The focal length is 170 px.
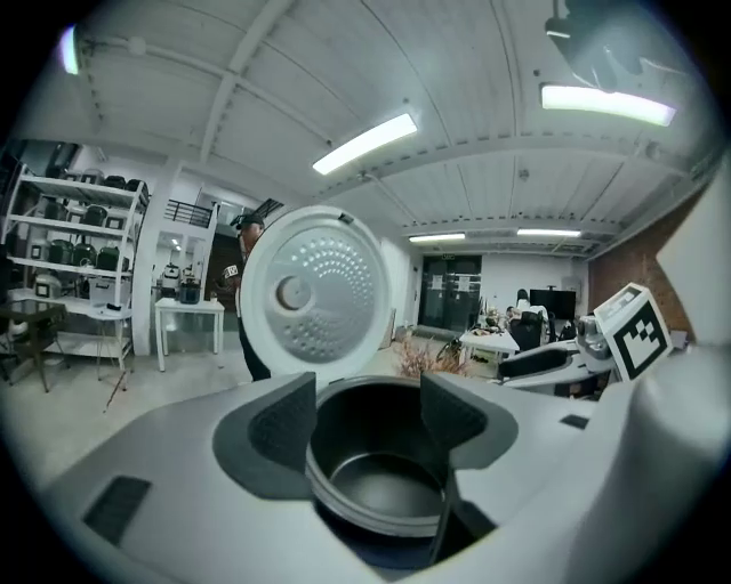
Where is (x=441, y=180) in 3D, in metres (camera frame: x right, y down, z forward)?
(1.045, -1.616, 2.179)

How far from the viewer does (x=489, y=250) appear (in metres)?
4.02

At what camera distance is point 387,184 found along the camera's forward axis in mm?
2466

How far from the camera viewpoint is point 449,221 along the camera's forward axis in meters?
3.40

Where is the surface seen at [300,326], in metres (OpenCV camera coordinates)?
(-0.091, 0.048, 0.217)

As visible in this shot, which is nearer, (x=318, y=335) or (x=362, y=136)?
(x=318, y=335)

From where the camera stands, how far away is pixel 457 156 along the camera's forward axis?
58.25 inches

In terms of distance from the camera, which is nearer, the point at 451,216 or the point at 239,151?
the point at 239,151

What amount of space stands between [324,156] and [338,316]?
1.90 metres

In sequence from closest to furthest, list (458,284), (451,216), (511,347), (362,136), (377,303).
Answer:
(377,303) → (362,136) → (511,347) → (451,216) → (458,284)

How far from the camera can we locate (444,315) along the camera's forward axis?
15.987 feet

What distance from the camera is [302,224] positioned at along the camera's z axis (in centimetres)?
20.6

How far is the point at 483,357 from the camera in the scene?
3067 millimetres

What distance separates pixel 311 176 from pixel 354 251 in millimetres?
2874

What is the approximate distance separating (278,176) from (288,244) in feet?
10.35

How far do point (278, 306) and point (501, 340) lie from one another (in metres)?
2.25

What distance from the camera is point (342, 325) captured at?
273 millimetres
